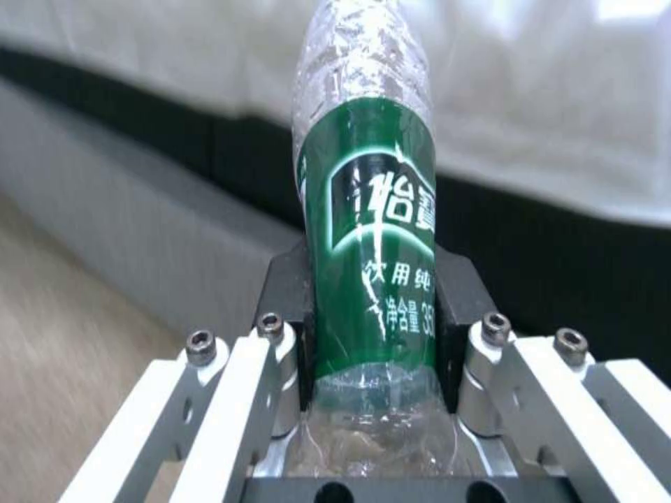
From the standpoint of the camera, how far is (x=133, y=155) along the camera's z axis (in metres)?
0.354

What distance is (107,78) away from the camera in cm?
30.1

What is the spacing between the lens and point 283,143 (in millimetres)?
282

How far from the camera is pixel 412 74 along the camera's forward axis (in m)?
0.112

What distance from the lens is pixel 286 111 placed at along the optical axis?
0.862 ft

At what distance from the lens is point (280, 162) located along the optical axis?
0.298m

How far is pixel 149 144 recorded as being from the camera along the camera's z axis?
33.9 centimetres
